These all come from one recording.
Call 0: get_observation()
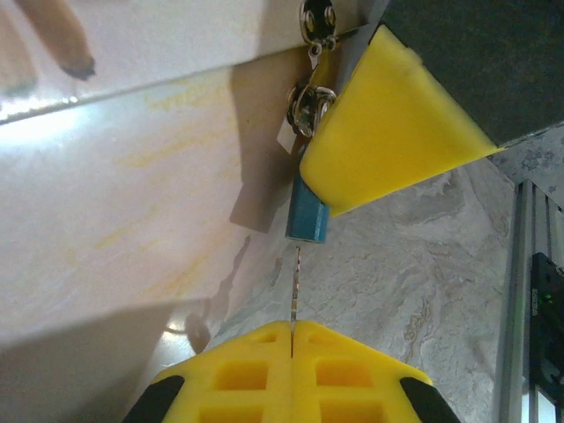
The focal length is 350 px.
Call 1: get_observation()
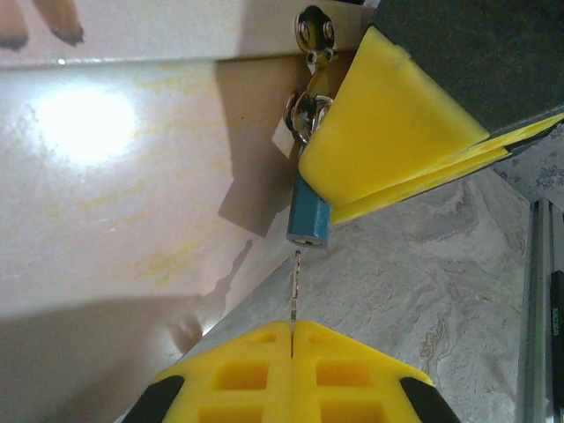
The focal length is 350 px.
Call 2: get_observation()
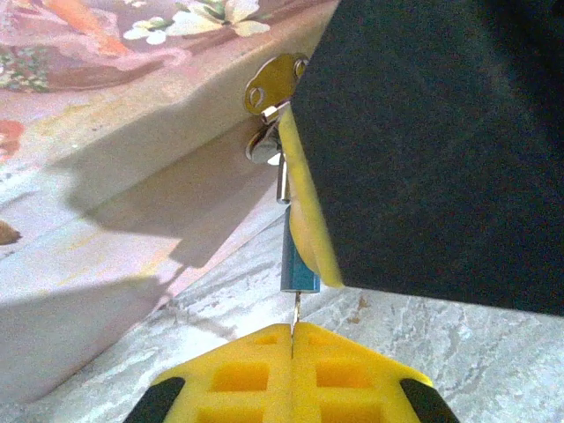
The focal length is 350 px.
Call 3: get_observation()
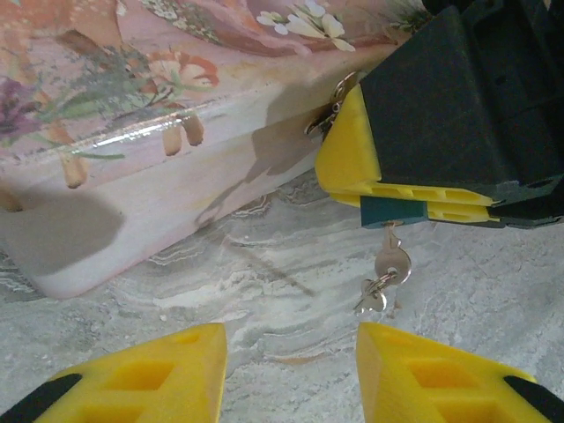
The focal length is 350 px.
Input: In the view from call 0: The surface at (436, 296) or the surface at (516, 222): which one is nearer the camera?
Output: The surface at (436, 296) is nearer.
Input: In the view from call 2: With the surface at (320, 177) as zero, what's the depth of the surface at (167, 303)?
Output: The surface at (167, 303) is 0.084 m farther back.
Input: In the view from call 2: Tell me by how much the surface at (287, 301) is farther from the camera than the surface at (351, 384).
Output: Estimated 0.065 m.
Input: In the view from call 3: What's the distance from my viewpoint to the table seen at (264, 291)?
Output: About 0.162 m.
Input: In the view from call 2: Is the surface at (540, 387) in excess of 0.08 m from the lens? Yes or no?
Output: yes
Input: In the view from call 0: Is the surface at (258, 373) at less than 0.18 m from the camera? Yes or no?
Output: yes
